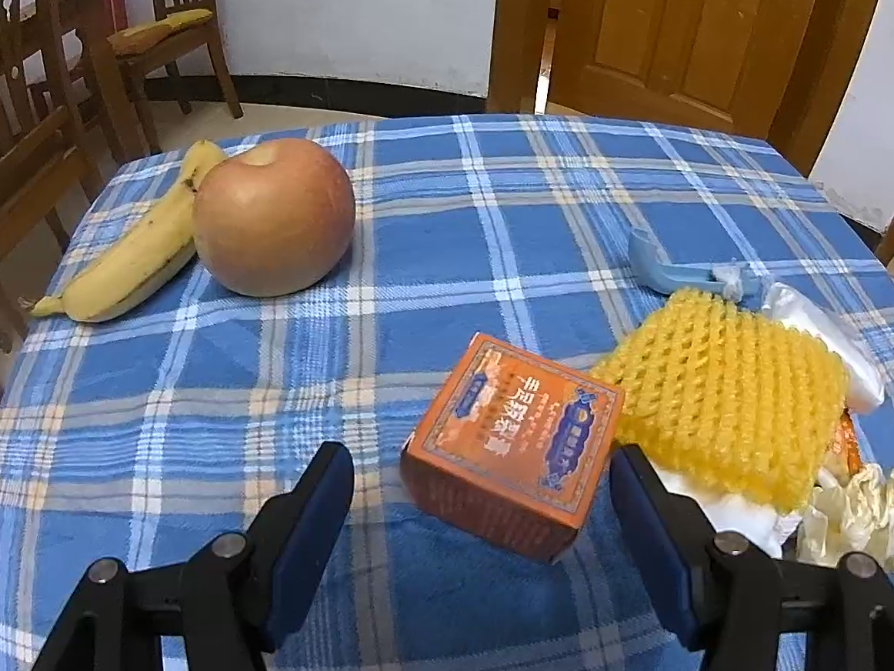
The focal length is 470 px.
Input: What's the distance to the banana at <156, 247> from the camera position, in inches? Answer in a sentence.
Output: Along the camera's viewing axis, the banana at <156, 247> is 7.0 inches out.
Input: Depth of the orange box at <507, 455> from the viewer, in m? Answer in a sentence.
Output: Along the camera's viewing axis, the orange box at <507, 455> is 0.113 metres out.
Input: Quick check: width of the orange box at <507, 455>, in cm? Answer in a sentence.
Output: Measured across, the orange box at <507, 455> comes to 4.7 centimetres.
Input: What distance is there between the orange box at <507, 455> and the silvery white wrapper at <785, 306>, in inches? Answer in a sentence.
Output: From the orange box at <507, 455> to the silvery white wrapper at <785, 306> it is 5.3 inches.
